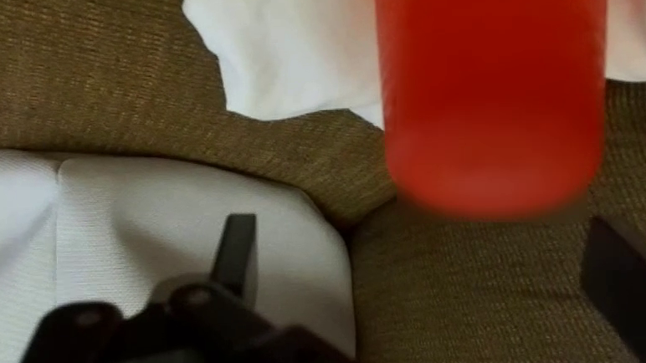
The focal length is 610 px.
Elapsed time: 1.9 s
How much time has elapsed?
1.9 seconds have elapsed.
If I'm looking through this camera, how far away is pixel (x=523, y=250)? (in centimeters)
36.9
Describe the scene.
A blurry red object, which looks like a plastic cup, is near the camera at the top of the view. Behind it are brown woven upholstery, a pale grey cushion-like surface and some crumpled white material. Dark gripper parts show along the bottom and right edges.
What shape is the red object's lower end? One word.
Rounded
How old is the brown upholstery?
Can't tell from the photo.
